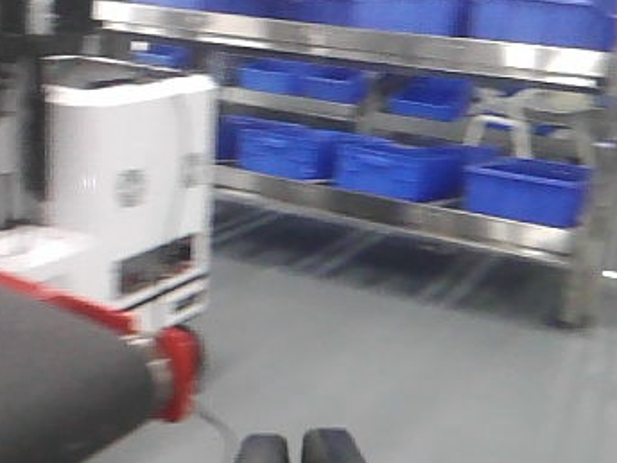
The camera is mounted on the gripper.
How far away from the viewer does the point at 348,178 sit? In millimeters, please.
Its depth is about 3175 millimeters.
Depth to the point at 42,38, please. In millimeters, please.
I'd estimate 1542 millimeters.
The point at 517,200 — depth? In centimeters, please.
About 287.9 centimeters from the camera.
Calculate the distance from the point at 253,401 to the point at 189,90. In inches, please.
Around 33.3 inches.
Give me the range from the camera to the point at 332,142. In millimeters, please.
3265 millimeters.
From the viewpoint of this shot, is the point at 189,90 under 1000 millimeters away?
nope
